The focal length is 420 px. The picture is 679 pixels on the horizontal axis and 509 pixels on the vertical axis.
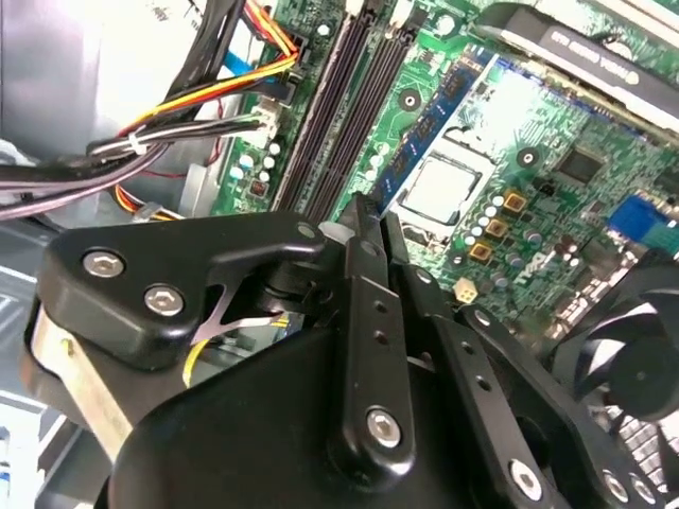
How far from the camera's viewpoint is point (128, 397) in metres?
0.068

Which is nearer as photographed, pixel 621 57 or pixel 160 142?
pixel 621 57

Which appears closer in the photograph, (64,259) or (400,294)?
(64,259)

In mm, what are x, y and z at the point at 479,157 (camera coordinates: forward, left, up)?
(233, -78, 52)

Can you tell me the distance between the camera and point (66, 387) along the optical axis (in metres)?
0.080

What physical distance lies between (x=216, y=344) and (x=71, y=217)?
0.152 meters

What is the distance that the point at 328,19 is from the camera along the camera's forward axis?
0.203 meters

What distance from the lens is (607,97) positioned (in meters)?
0.152

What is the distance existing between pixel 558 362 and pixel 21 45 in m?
0.354

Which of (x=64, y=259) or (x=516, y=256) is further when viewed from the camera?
(x=516, y=256)

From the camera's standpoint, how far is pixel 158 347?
70mm

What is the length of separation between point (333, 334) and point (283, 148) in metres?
0.169

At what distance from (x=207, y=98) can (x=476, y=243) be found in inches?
6.87

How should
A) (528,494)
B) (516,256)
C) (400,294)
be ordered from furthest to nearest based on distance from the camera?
(516,256) → (400,294) → (528,494)

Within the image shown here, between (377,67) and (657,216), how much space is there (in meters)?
0.172

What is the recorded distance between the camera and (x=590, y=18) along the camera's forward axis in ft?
0.649

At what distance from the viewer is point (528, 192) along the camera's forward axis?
24.7cm

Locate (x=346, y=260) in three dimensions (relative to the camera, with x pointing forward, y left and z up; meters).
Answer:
(0.116, -0.002, -0.003)

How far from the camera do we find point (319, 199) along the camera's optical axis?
25.1 centimetres

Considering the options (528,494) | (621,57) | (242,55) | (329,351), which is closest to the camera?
(528,494)

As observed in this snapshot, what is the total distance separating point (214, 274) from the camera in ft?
0.297

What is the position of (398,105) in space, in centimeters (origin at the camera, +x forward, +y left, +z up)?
(22.5, -3.2, 7.8)
